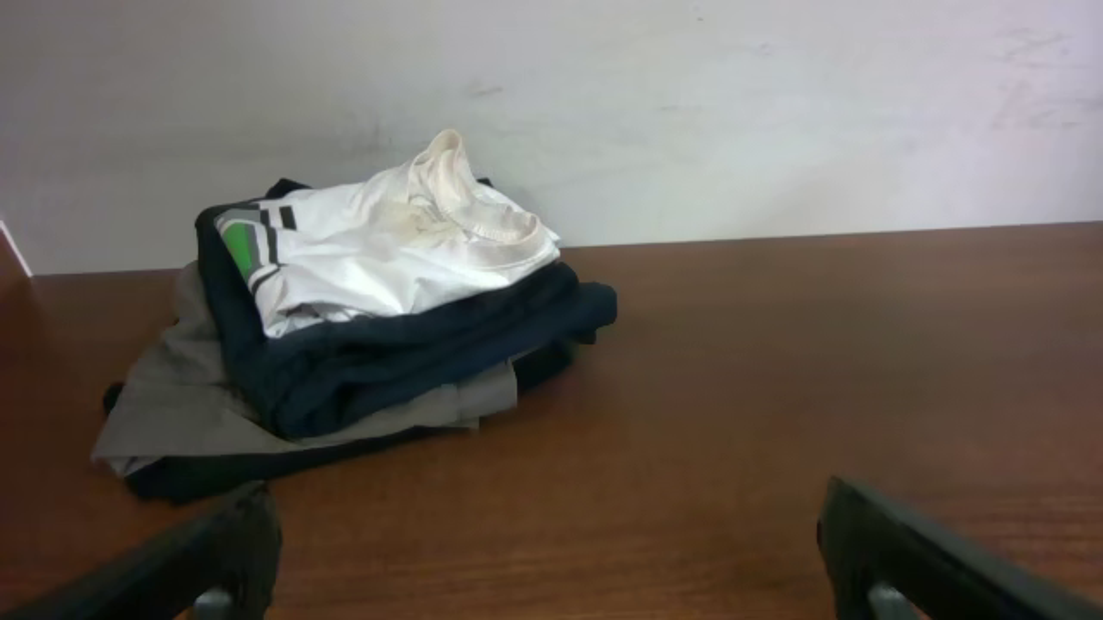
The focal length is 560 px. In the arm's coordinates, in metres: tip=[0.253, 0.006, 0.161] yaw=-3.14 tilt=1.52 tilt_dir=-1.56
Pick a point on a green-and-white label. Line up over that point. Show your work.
Green-and-white label: at (247, 247)
Going straight down, the gripper lands: below the picture
Gap right in the picture ≈ -0.222 m
Gap up in the picture ≈ 0.299 m
Picture right, in the arm's axes = (cos(yaw), sin(yaw)) = (cos(-3.14), sin(-3.14)) = (-1.000, -0.002)
Picture up, in the arm's axes = (-sin(yaw), cos(yaw)) = (0.002, -1.000)
Move = gap right * picture right + gap up * picture up = -0.222 * (-1.000, -0.002) + 0.299 * (0.002, -1.000) = (0.223, -0.299) m
Goal = tip + move = (0.253, 0.006) + (0.223, -0.299) = (0.476, -0.293) m
Length of the move = sqrt(0.223^2 + (-0.299)^2) = 0.373 m
Lined up before moving (within 0.02 m)? 0.373 >= 0.02, so no
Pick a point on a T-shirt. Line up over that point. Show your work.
T-shirt: at (397, 250)
Going straight down, the gripper lands: below the picture
Gap right in the picture ≈ -0.118 m
Gap up in the picture ≈ 0.308 m
Picture right, in the arm's axes = (cos(yaw), sin(yaw)) = (cos(-3.14), sin(-3.14)) = (-1.000, -0.002)
Picture up, in the arm's axes = (-sin(yaw), cos(yaw)) = (0.002, -1.000)
Move = gap right * picture right + gap up * picture up = -0.118 * (-1.000, -0.002) + 0.308 * (0.002, -1.000) = (0.119, -0.308) m
Goal = tip + move = (0.253, 0.006) + (0.119, -0.308) = (0.372, -0.302) m
Length of the move = sqrt(0.119^2 + (-0.308)^2) = 0.330 m
Lined up before moving (within 0.02 m)? 0.330 >= 0.02, so no
